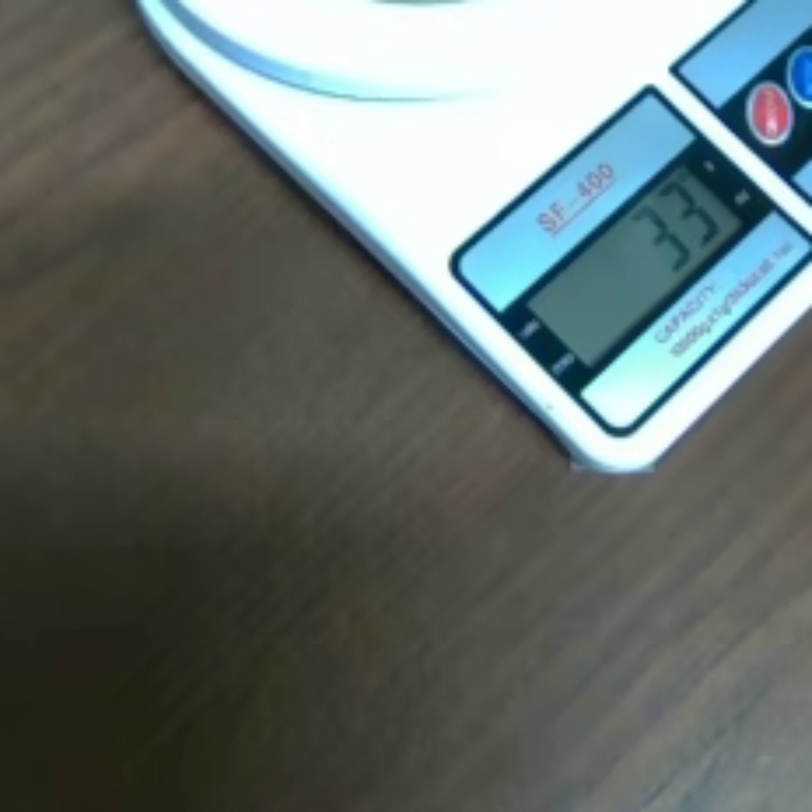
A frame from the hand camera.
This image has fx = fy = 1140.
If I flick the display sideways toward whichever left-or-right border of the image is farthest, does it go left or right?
left
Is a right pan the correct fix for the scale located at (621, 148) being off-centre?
yes
